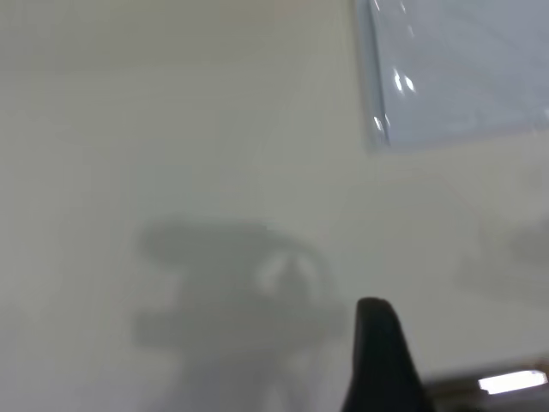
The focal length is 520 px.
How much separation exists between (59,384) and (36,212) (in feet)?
0.430

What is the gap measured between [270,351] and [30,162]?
235 millimetres

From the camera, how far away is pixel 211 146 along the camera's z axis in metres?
0.416

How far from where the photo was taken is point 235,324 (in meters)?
0.412

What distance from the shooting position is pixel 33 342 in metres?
0.400

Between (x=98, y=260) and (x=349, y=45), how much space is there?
0.261m

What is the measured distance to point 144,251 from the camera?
0.409m

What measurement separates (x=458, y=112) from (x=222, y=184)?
20.1 cm

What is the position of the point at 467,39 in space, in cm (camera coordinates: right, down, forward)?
(15.3, -14.2, 43.4)

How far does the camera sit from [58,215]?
405 mm

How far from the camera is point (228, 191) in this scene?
416 mm

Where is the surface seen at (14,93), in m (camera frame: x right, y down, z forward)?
(-0.203, -0.091, 0.406)

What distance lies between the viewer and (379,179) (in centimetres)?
42.6

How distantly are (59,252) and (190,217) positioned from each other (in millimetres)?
101

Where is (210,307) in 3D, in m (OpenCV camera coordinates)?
(-0.055, 0.075, 0.411)

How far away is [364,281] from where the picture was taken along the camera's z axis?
0.422 metres

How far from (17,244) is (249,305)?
18.2 centimetres

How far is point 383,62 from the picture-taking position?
1.405 ft
